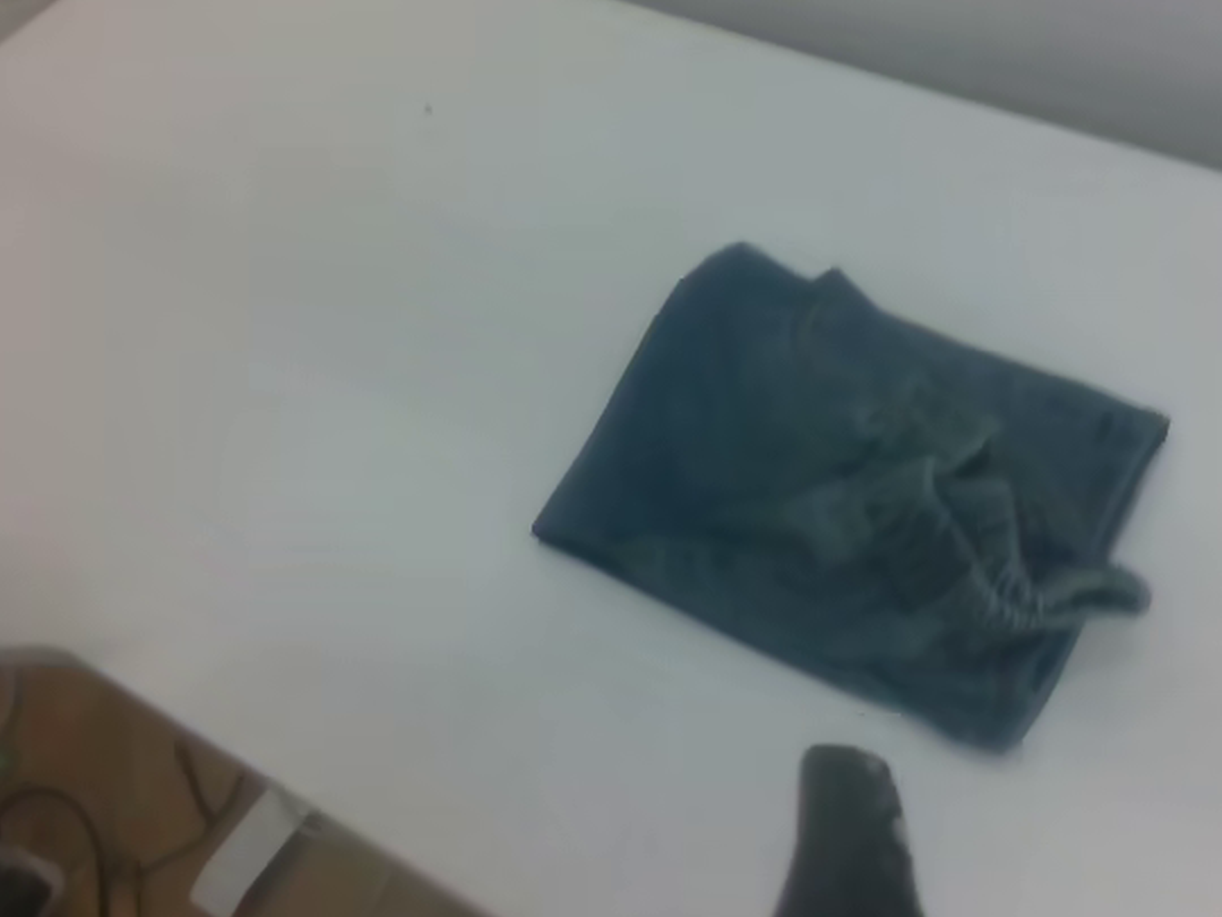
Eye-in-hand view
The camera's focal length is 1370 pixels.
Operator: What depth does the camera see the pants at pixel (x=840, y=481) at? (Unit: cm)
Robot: Close to 65.8 cm.
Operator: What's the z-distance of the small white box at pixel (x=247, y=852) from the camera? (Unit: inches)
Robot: It's 64.0 in away.
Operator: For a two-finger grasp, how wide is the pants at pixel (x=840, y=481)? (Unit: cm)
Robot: Around 29.1 cm across.
